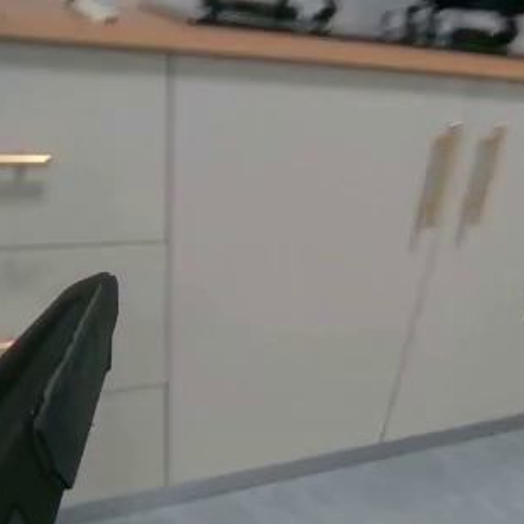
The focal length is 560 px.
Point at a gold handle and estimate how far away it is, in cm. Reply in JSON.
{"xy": [491, 142], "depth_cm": 81.1}
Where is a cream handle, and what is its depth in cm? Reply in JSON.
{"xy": [443, 149], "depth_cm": 78.1}
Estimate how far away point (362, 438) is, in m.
1.080
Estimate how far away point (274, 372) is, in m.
0.881
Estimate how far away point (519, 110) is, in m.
0.799
